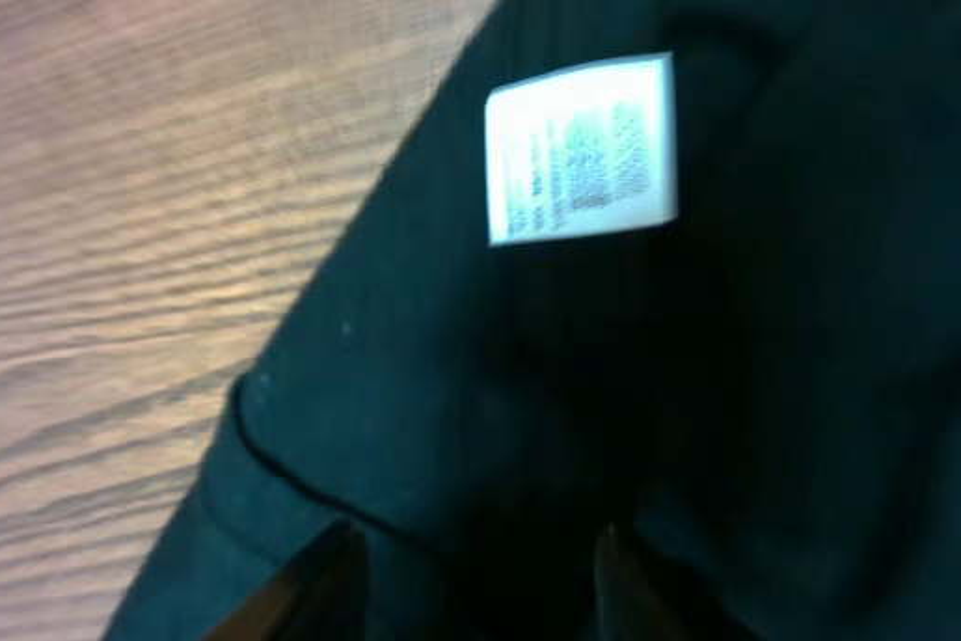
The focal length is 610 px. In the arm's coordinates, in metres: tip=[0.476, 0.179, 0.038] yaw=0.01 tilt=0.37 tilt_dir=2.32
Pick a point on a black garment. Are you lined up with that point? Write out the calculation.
Black garment: pixel (667, 362)
Where the gripper would land: (527, 459)
Error right in the image ≈ 0.029 m
Error up in the image ≈ 0.024 m
Image right, in the arm's axes = (cos(yaw), sin(yaw)) = (cos(0.01), sin(0.01)) = (1.000, 0.010)
Image up, in the arm's axes = (-sin(yaw), cos(yaw)) = (-0.010, 1.000)
Move = error right · image right + error up · image up = 0.029 · (1.000, 0.010) + 0.024 · (-0.010, 1.000) = (0.029, 0.024) m
Goal = tip + move = (0.476, 0.179) + (0.029, 0.024) = (0.505, 0.203) m
Distance to move = √(0.029² + 0.024²) = 0.038 m
Lined up (within 0.02 m)? 0.038 ≥ 0.02, so no
